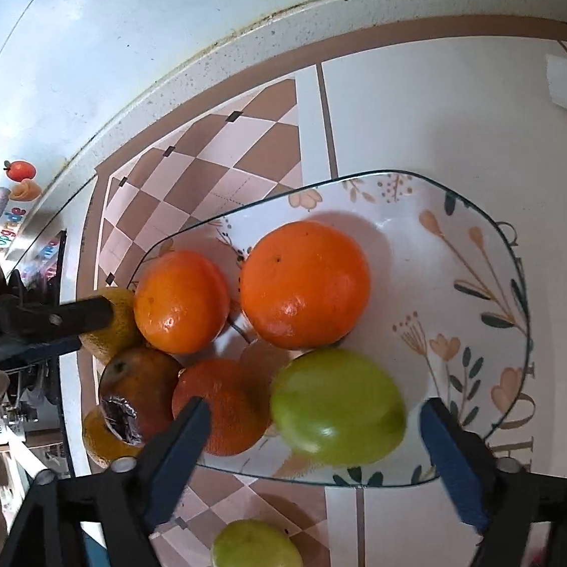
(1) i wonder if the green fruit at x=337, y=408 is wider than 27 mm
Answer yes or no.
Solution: yes
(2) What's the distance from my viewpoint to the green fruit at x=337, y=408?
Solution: About 11.5 cm from the camera.
